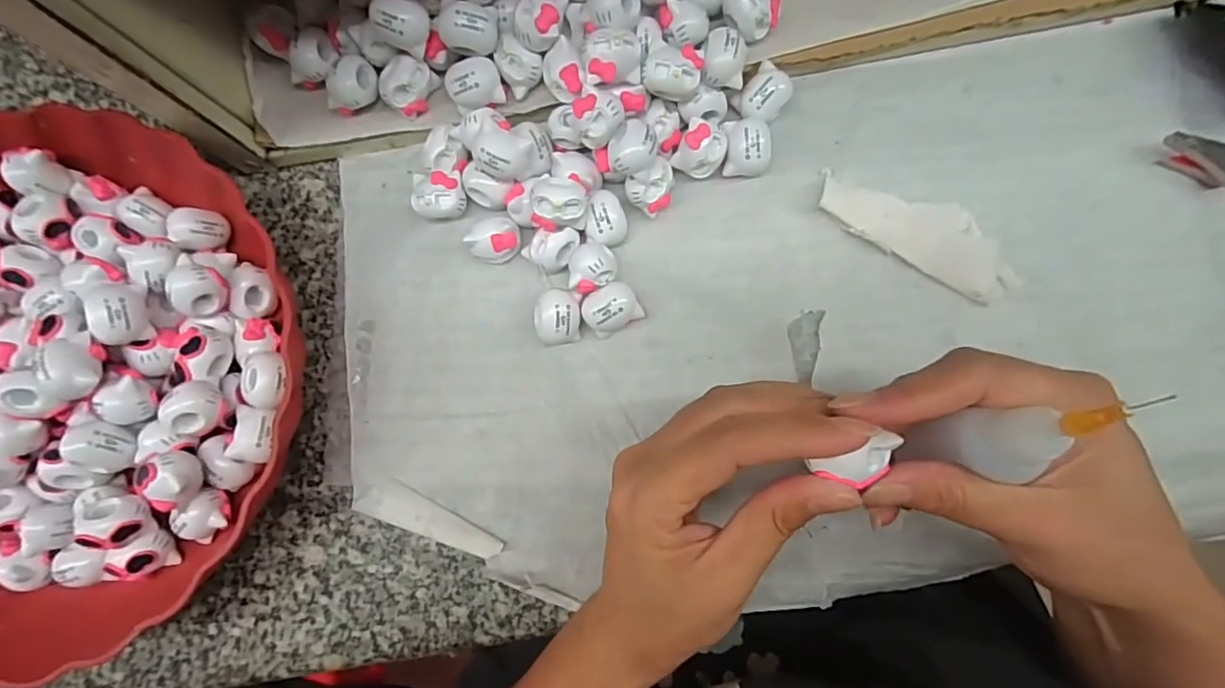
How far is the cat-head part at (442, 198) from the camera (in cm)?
27.3
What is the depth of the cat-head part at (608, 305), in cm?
26.0
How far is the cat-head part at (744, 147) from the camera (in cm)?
26.5
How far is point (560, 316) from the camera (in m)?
0.252
